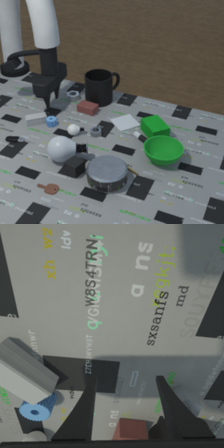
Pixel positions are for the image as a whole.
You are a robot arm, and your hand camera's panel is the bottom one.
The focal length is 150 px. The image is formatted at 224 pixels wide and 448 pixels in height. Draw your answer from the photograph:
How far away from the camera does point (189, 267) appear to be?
9.3 centimetres

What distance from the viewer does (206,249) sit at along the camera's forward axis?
0.287 feet

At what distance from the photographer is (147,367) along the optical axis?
0.135 metres

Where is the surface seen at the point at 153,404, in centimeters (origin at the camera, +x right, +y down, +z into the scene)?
(4.4, 7.2, 16.1)

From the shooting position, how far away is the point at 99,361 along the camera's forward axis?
0.133 meters

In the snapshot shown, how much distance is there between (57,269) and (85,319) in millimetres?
36

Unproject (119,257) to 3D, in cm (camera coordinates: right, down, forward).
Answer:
(0.5, -4.6, 9.1)

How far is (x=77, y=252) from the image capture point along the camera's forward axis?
9.0 centimetres

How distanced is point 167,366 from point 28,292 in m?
0.121

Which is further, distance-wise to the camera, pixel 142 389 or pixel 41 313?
pixel 142 389

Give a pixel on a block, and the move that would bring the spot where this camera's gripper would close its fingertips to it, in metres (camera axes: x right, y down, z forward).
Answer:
(18, 372), offset (-0.079, -0.009, -0.016)

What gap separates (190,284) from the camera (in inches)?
3.85

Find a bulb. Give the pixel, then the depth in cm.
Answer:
(35, 436), 17.4 cm

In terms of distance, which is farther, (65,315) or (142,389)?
(142,389)

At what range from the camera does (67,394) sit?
0.155m

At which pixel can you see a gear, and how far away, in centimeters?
(40,406), 13.6 centimeters

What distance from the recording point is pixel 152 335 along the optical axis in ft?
0.387

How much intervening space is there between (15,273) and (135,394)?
0.140m
